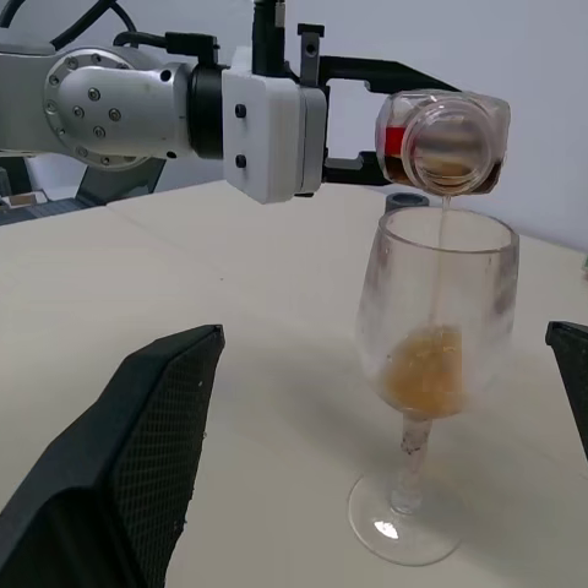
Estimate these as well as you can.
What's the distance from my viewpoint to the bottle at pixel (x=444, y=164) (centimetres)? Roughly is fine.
Somewhere near 20 cm.
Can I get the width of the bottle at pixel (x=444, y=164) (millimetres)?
I'd estimate 54 mm.
